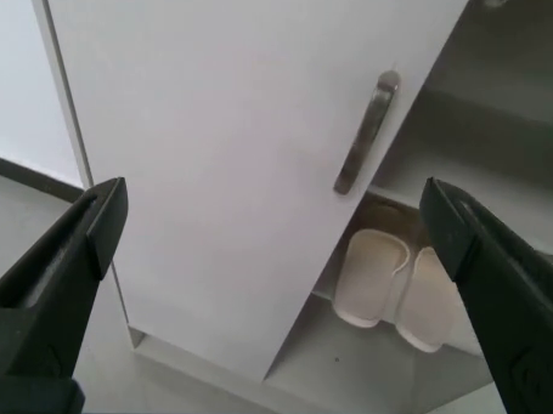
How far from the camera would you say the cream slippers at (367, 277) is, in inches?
23.0 inches

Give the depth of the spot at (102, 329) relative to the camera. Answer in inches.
32.9 inches

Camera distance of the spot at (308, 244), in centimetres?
38.6 centimetres

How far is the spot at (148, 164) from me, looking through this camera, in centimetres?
36.7 centimetres

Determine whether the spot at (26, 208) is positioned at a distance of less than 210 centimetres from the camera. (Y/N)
Y

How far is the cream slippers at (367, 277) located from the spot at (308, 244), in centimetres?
23.3 centimetres

